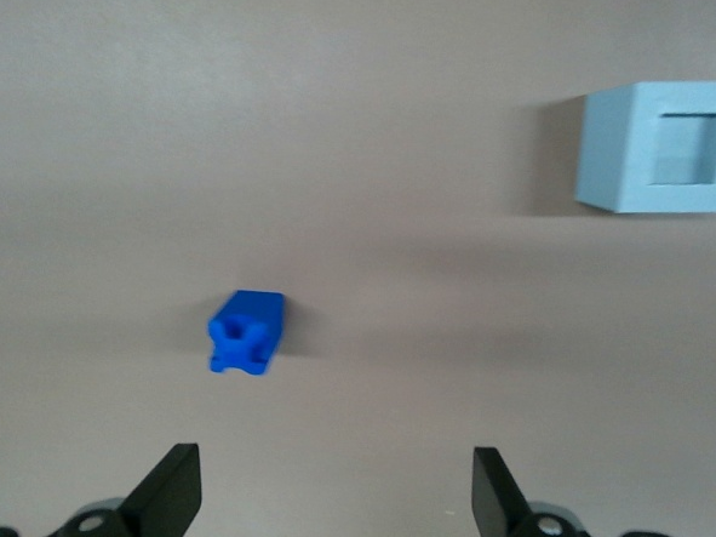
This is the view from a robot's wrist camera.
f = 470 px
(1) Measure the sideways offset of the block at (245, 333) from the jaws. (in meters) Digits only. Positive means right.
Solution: -0.092
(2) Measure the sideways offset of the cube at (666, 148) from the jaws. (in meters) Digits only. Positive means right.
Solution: 0.227
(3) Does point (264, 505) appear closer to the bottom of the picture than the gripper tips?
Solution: yes
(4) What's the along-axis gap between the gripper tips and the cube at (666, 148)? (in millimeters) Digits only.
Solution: 209
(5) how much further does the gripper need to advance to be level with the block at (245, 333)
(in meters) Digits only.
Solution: 0.212
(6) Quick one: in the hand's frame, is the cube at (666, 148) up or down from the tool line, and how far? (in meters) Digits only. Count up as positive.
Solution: 0.130
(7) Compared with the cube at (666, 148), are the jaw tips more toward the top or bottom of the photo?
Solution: bottom
